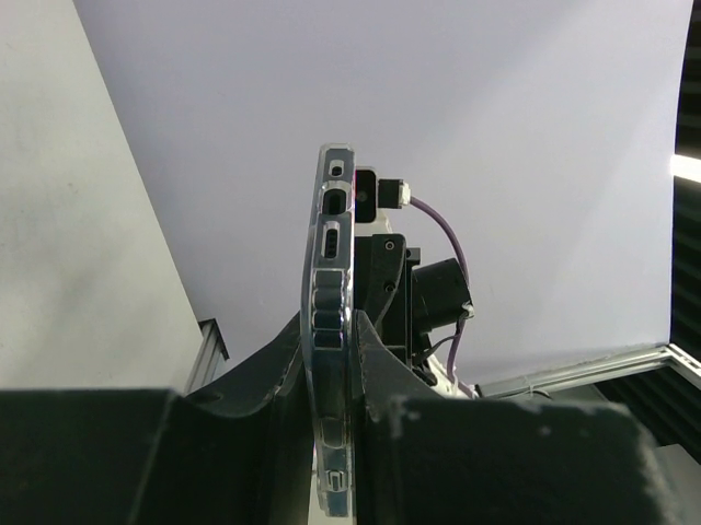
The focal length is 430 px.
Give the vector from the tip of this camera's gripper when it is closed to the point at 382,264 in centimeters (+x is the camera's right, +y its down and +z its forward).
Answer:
(2.9, -1.9, 14.9)

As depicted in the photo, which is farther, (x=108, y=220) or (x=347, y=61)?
(x=347, y=61)

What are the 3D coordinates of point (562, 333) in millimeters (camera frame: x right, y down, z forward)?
(452, 139, 902)

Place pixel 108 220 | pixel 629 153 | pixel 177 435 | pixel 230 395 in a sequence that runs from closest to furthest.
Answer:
pixel 177 435 → pixel 230 395 → pixel 108 220 → pixel 629 153

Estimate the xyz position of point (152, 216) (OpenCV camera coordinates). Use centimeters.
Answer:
(-29.5, -7.8, 64.7)

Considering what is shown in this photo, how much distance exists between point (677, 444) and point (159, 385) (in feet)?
10.562

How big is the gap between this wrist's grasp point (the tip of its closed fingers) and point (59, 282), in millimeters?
370

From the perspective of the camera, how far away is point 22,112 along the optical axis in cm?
40.5

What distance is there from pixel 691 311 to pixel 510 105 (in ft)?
7.776

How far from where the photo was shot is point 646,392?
2.816 m

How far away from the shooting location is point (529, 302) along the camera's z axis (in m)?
0.869

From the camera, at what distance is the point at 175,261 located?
749 mm

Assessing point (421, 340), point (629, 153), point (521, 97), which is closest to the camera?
point (421, 340)

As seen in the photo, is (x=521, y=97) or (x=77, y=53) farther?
(x=521, y=97)

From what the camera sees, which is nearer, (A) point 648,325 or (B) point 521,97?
(B) point 521,97

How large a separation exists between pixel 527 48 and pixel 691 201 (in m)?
2.097

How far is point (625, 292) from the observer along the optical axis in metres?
0.877

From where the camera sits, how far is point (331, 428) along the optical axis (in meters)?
0.107

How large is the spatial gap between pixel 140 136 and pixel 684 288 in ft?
9.218

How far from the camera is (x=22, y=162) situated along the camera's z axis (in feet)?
1.275

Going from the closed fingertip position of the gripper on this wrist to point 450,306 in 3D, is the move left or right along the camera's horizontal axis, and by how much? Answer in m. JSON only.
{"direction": "right", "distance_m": 0.092}

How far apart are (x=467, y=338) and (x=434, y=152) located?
38.9cm

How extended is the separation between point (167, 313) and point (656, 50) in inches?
35.16

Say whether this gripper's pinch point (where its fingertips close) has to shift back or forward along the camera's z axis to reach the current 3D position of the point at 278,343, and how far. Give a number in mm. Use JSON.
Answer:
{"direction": "back", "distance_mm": 43}

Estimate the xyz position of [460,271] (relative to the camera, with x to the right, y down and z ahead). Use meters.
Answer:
(0.098, 0.004, 0.376)

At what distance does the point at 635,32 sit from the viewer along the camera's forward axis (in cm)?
69.4

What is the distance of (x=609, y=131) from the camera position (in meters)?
0.753
